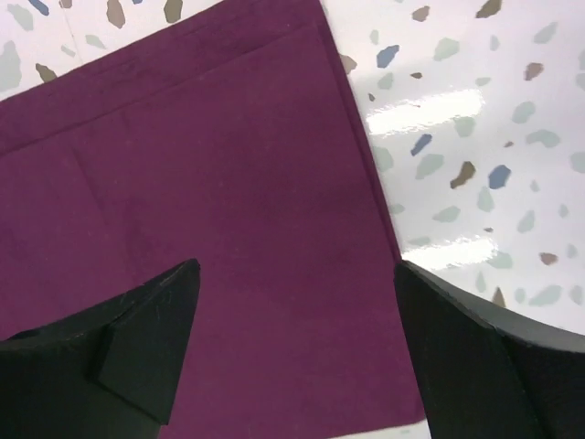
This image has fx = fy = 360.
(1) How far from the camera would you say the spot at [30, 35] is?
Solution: 0.240 meters.
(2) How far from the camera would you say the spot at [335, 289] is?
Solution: 0.258 meters.
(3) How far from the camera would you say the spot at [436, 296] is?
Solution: 0.104 meters.
